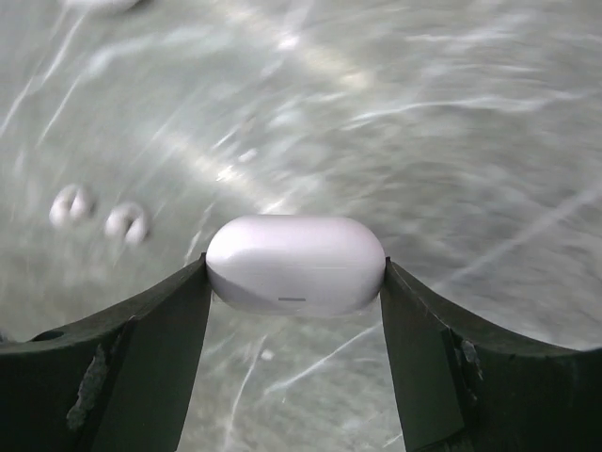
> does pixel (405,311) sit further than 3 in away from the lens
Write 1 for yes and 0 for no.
1
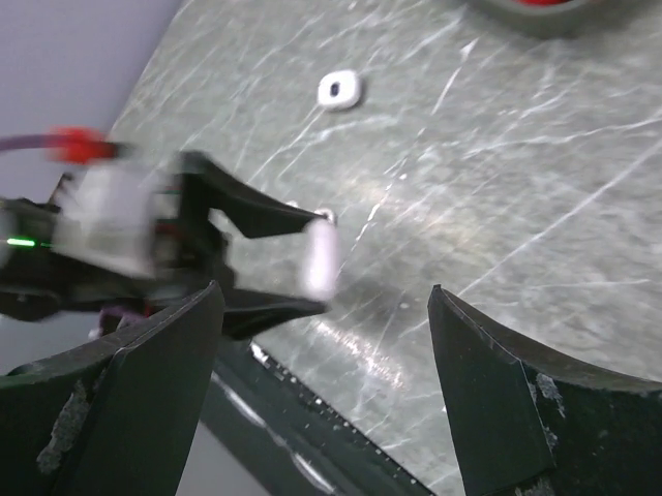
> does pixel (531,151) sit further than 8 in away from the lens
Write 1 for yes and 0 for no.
1
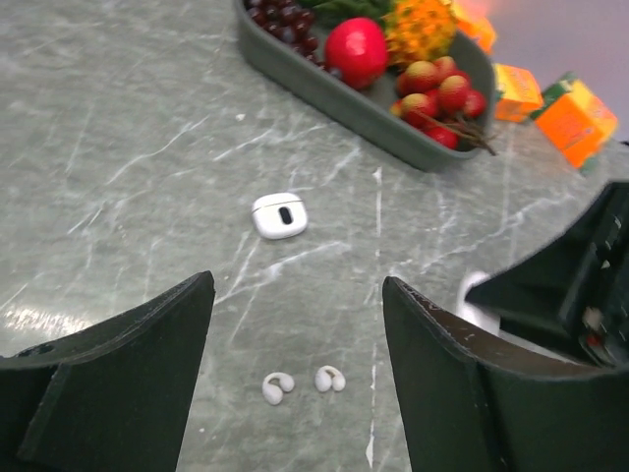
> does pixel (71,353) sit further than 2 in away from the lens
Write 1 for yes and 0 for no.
1
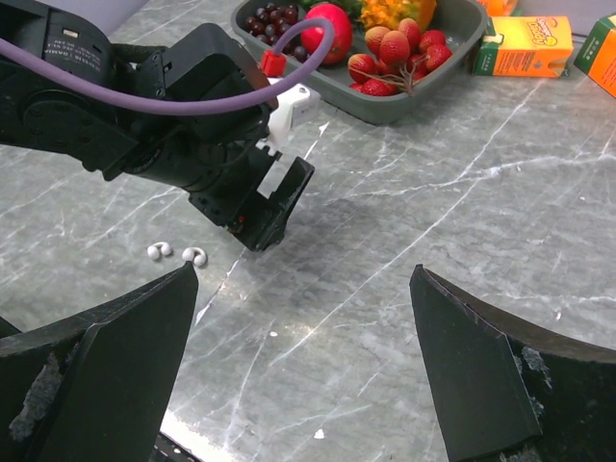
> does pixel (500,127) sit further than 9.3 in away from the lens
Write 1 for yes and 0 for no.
1
